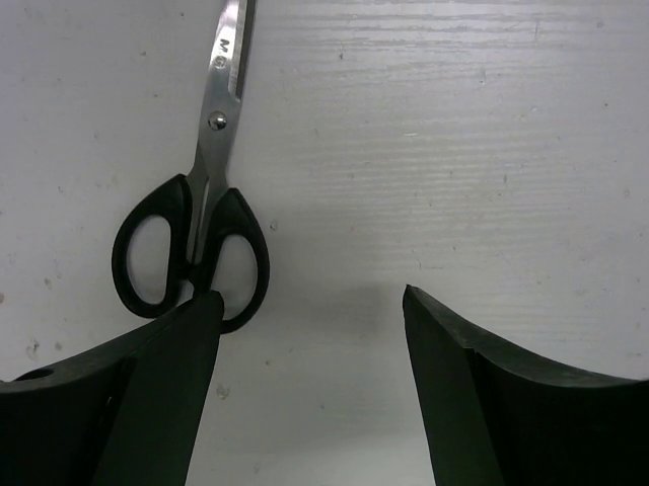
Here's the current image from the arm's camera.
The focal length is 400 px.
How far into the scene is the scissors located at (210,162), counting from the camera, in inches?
~6.2 in

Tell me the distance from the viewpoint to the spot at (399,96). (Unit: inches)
~6.0 in

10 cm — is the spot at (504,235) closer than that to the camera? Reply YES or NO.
NO

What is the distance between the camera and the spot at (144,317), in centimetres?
~17.2 cm

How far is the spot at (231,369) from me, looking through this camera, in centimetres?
~18.4 cm

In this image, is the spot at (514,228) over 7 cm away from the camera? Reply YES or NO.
YES

